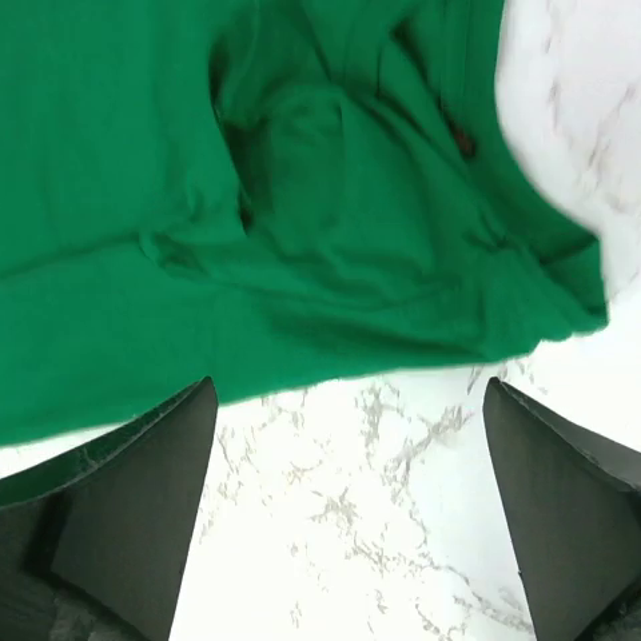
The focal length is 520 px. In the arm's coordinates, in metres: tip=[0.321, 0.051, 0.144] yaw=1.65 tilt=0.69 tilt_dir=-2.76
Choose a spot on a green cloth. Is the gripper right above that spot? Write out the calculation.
Green cloth: pixel (187, 190)
Spot straight below the gripper: (407, 314)
Offset right in the image ≈ -0.114 m
Offset up in the image ≈ 0.062 m
Image right, in the arm's axes = (cos(yaw), sin(yaw)) = (cos(1.65), sin(1.65)) = (-0.079, 0.997)
Image up, in the arm's axes = (-sin(yaw), cos(yaw)) = (-0.997, -0.079)
Move = offset right × image right + offset up × image up = -0.114 × (-0.079, 0.997) + 0.062 × (-0.997, -0.079) = (-0.053, -0.119) m
New position = tip + move = (0.321, 0.051) + (-0.053, -0.119) = (0.268, -0.068) m
Length of the move = √((-0.053)² + (-0.119)²) = 0.130 m
Lined up (within 0.02 m)? 0.130 ≥ 0.02, so no
